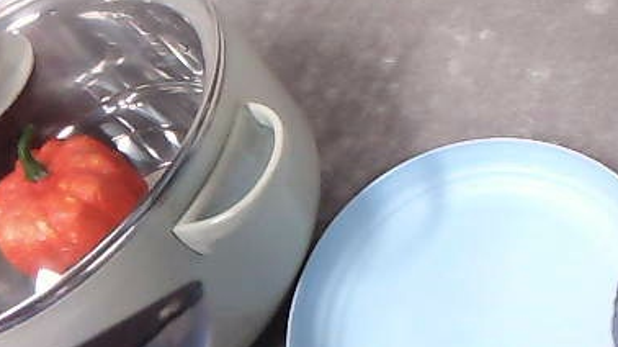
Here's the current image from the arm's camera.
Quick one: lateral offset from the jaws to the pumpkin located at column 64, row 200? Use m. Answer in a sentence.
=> Compared with the fingertips, the pumpkin located at column 64, row 200 sits off to the side by 0.177 m to the left.
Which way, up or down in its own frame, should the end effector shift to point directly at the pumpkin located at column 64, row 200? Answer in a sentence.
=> To aim directly at the pumpkin located at column 64, row 200, the end effector must shift, in its own frame, down.
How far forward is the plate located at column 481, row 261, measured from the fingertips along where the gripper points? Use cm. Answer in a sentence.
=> Ignoring sideways offset, the plate located at column 481, row 261 is ahead of the fingertips along the approach axis by 23.6 cm.
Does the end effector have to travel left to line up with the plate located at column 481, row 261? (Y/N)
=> N
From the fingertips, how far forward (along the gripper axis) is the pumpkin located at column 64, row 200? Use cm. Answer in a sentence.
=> The forward distance from the fingertips along the tool axis to the pumpkin located at column 64, row 200 is 22.9 cm.
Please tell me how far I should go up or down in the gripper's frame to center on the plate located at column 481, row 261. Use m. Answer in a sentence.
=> The gripper's vertical error to the plate located at column 481, row 261, expressed in its own frame, is 0.123 m down.
